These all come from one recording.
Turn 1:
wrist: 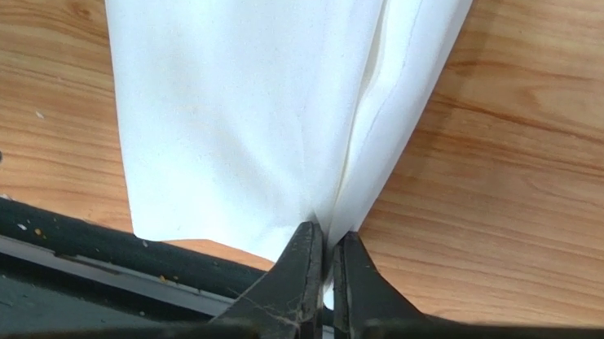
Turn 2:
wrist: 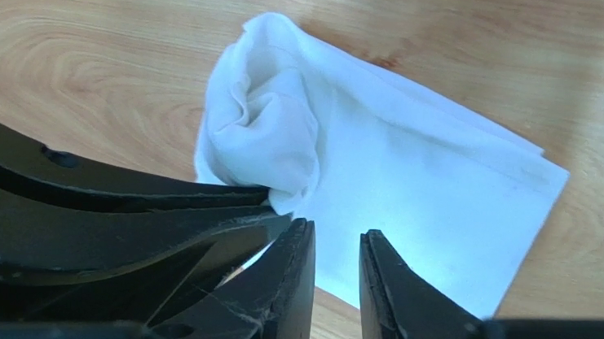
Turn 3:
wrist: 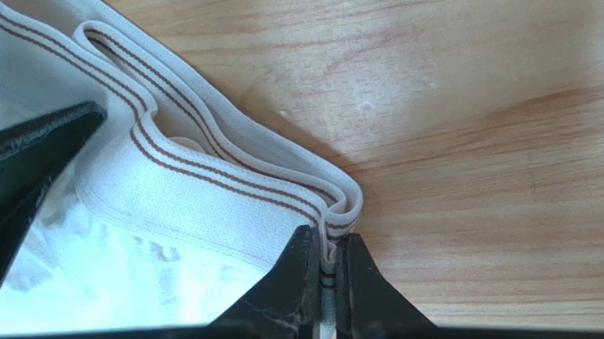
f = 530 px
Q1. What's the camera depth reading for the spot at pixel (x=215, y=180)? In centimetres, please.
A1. The camera sees the spot at pixel (x=215, y=180) at a depth of 15.2 cm.

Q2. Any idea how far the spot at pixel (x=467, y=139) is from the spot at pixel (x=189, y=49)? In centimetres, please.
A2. The straight-line distance between the spot at pixel (x=467, y=139) and the spot at pixel (x=189, y=49) is 8.5 cm.

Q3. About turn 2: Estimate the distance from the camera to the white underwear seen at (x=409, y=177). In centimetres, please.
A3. Relative to the camera, the white underwear seen at (x=409, y=177) sits at a depth of 17.3 cm.

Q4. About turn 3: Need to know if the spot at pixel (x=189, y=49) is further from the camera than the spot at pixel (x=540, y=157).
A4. yep

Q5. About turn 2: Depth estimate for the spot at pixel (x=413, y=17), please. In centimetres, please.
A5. The spot at pixel (x=413, y=17) is at a depth of 16.2 cm.

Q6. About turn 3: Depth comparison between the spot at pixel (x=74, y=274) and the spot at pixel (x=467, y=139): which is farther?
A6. As for the spot at pixel (x=74, y=274) and the spot at pixel (x=467, y=139), the farther away is the spot at pixel (x=74, y=274).

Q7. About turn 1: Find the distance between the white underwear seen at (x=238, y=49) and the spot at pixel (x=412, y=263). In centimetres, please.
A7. The spot at pixel (x=412, y=263) lies at a distance from the white underwear seen at (x=238, y=49) of about 7.7 cm.

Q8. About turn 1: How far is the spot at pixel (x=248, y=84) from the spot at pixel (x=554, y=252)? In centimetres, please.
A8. Going straight from the spot at pixel (x=248, y=84) to the spot at pixel (x=554, y=252) covers 9.2 cm.

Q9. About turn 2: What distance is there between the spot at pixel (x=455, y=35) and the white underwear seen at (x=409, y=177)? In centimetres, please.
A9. Taking depth into account, the spot at pixel (x=455, y=35) and the white underwear seen at (x=409, y=177) are 4.7 cm apart.

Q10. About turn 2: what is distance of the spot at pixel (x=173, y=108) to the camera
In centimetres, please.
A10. The camera sees the spot at pixel (x=173, y=108) at a depth of 21.5 cm.

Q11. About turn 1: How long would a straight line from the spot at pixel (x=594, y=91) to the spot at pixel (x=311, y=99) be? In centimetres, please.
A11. The direct distance between the spot at pixel (x=594, y=91) and the spot at pixel (x=311, y=99) works out to 6.5 cm.

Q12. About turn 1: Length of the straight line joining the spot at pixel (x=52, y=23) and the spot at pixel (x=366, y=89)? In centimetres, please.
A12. The spot at pixel (x=52, y=23) and the spot at pixel (x=366, y=89) are 9.1 cm apart.

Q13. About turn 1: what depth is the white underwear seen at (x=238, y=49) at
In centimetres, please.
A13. The distance from the camera to the white underwear seen at (x=238, y=49) is 13.3 cm.

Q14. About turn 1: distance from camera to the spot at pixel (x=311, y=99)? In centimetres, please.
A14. The estimated depth of the spot at pixel (x=311, y=99) from the camera is 13.1 cm.

